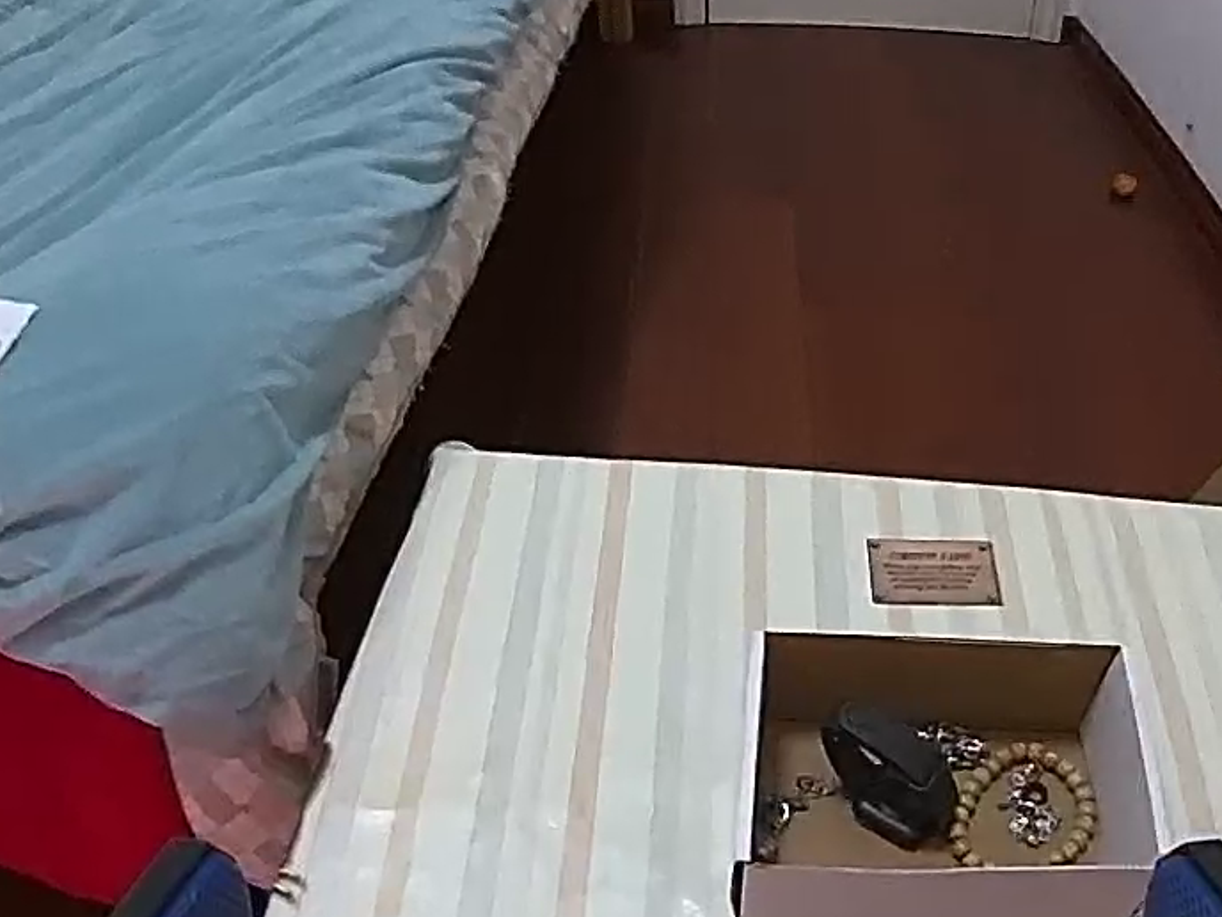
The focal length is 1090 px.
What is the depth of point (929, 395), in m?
1.436
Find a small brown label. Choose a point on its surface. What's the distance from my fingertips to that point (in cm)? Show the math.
Where the fingertips would meet: pixel (687, 813), depth: about 13.1 cm
Small brown label: pixel (904, 569), depth: about 61.8 cm
Forward = object depth - fingertip depth = 61.8 - 13.1 = 48.7 cm
Right of the fingertips: about 12.4 cm
Down from the fingertips: about -1.2 cm
Distance = sqrt(forward^2 + right^2 + down^2) = sqrt(48.7^2 + 12.4^2 + (-1.2)^2) = 50.3 cm
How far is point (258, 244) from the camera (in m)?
0.628
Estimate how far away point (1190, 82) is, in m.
1.738
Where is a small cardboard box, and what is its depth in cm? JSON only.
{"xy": [1013, 690], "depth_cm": 51.5}
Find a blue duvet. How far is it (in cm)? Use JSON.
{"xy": [164, 89], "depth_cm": 82.4}
